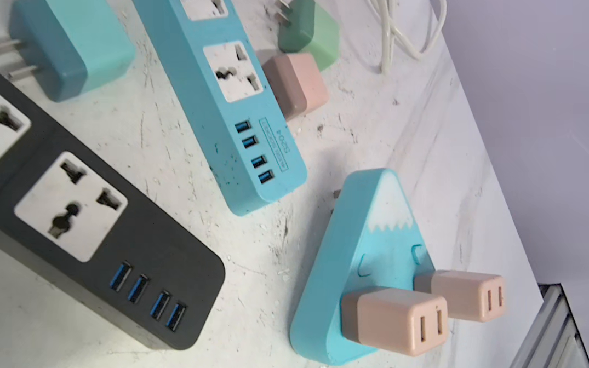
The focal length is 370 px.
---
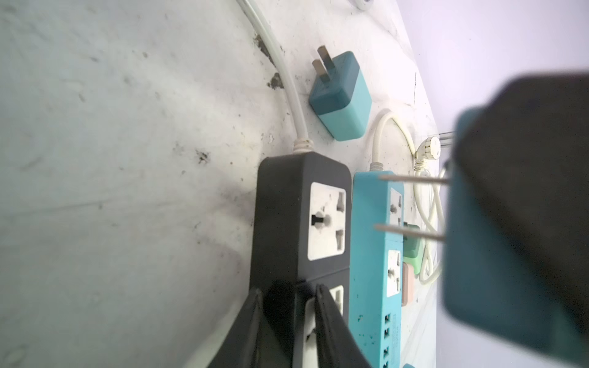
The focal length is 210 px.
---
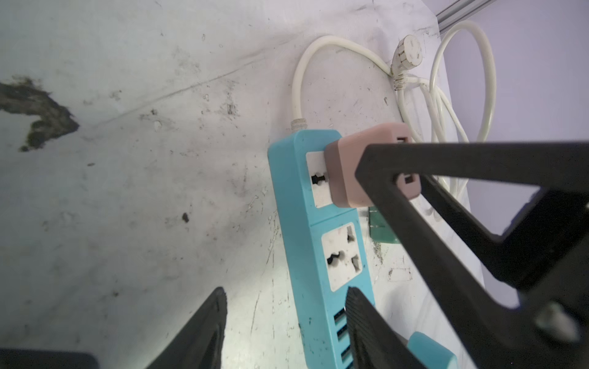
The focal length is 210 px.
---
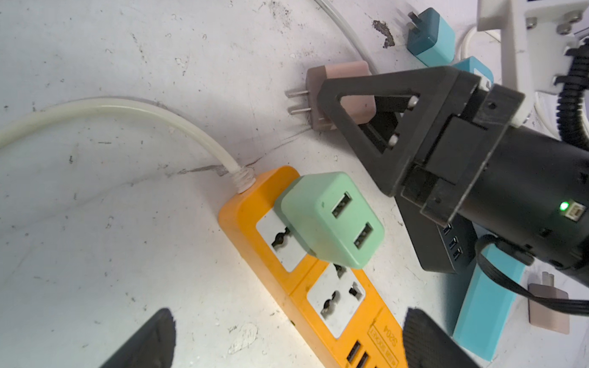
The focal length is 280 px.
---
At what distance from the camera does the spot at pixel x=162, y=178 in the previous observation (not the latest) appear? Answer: It's 11.0 cm away.
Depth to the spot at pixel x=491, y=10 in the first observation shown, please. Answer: Somewhere near 58.4 cm.
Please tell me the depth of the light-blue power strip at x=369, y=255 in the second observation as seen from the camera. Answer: Looks like 16.7 cm.
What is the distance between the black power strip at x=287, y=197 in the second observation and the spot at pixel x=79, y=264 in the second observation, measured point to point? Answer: The distance is about 7.3 cm.
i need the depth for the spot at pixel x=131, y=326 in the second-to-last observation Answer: 9.5 cm or so.
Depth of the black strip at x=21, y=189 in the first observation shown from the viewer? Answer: The depth is 13.1 cm.
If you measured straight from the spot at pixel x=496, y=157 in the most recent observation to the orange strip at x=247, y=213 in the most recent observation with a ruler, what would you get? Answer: The distance is about 13.0 cm.
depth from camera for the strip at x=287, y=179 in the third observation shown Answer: The depth is 13.4 cm.
